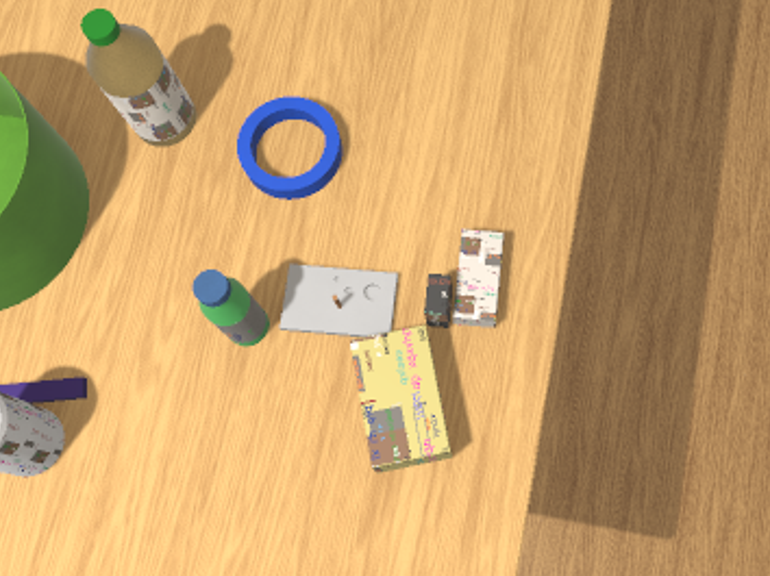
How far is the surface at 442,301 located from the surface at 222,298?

roughly 20 cm

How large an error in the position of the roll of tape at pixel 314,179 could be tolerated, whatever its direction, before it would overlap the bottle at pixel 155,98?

roughly 6 cm

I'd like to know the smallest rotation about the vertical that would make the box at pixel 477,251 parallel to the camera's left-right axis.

roughly 83 deg

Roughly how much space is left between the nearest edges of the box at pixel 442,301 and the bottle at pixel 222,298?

roughly 16 cm

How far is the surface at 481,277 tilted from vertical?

roughly 90 deg

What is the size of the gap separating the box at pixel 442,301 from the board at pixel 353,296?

roughly 3 cm

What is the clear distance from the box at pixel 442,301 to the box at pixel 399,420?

roughly 1 cm

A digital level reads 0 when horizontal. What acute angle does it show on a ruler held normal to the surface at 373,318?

roughly 90 deg

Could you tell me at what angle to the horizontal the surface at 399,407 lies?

roughly 0 deg

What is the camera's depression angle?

roughly 72 deg

